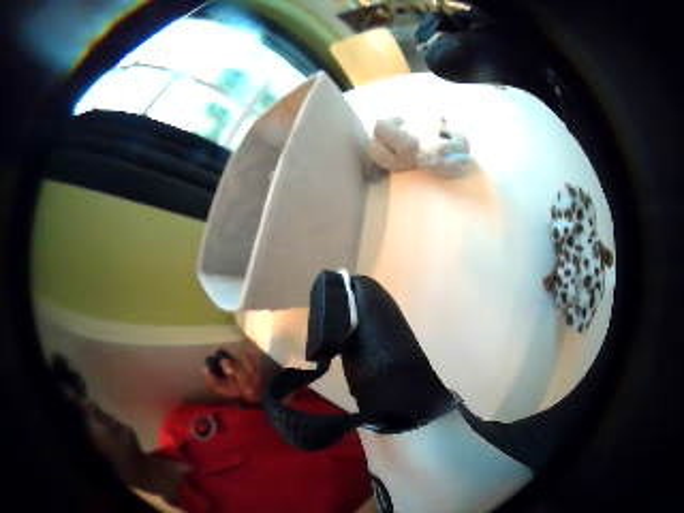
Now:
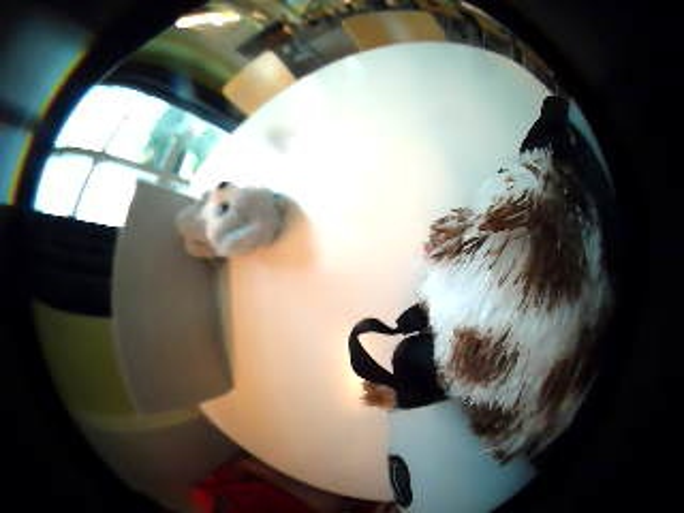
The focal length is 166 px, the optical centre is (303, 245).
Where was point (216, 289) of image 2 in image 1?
[363, 201]
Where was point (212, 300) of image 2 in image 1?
[360, 208]
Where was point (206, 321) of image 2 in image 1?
[353, 224]
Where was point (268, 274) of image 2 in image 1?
[440, 195]
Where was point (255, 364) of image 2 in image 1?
[403, 270]
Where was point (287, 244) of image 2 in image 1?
[461, 179]
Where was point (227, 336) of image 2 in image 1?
[366, 245]
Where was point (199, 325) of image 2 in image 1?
[349, 225]
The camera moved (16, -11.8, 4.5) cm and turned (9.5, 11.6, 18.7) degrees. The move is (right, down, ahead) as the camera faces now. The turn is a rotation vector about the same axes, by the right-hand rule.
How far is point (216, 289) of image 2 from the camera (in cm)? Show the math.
Same point in image 1: (363, 201)
Lens distortion: too large to triangulate
Estimated depth ~ 23.8 cm
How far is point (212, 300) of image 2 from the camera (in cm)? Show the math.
Same point in image 1: (360, 208)
Lens distortion: too large to triangulate
Estimated depth ~ 22.6 cm
